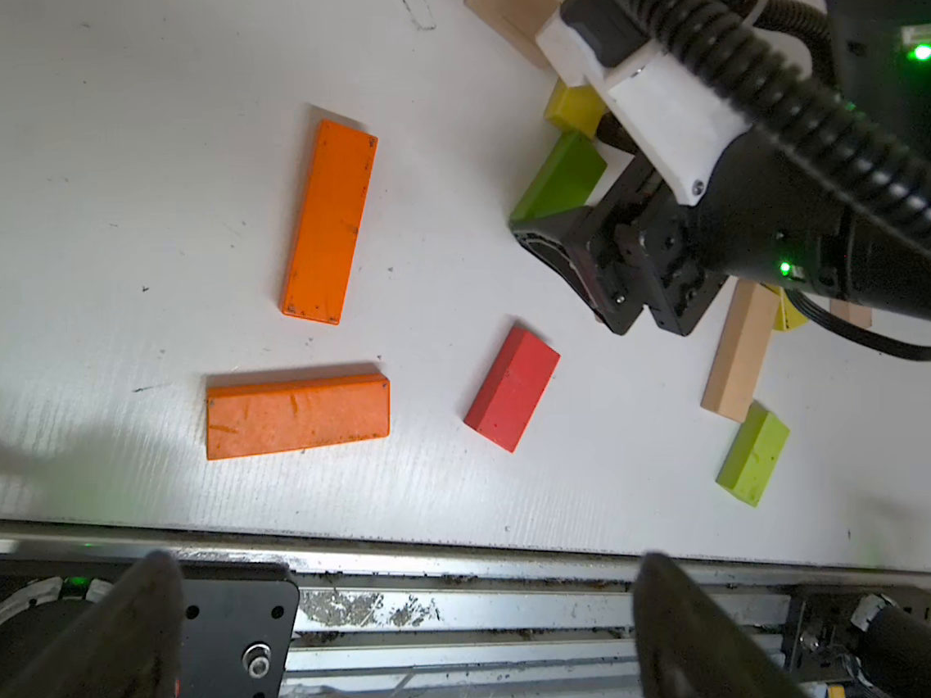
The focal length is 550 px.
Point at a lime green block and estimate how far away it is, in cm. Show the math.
Location: (764, 432)
Edges: (735, 496), (773, 414)
Span in the image = sqrt((773 - 735)**2 + (496 - 414)**2) = 90 px
Actual span ~ 6.1 cm
Distance from the camera = focal length * actual span / span in the image = 550 * 6.1 / 90 = 37.3 cm
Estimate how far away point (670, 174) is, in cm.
21.2
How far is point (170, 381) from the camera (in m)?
0.25
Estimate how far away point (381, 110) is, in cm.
27.9
